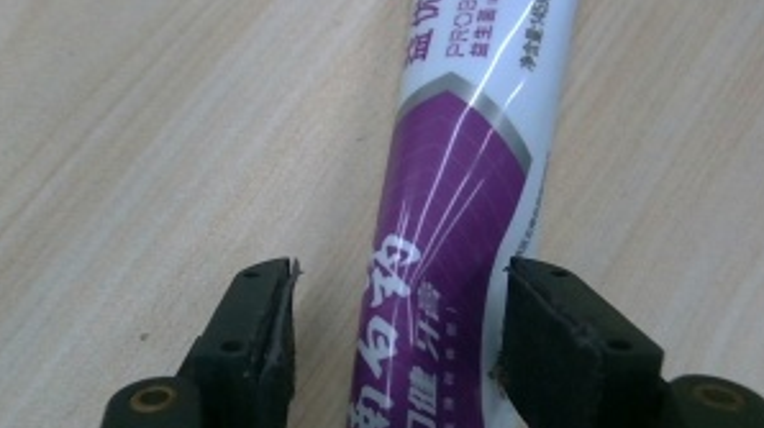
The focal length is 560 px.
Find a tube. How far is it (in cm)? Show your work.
Location: (455, 147)
Endpoints: (372, 249), (506, 268)
Apparent size = √((506 − 372)² + (268 − 249)²) = 135 px
Actual size ≈ 2.7 cm
Depth = focal length × actual size ÷ apparent size = 560 × 2.7 ÷ 135 = 11.2 cm
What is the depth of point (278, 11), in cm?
13.4
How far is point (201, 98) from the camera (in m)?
0.13
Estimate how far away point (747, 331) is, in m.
0.13
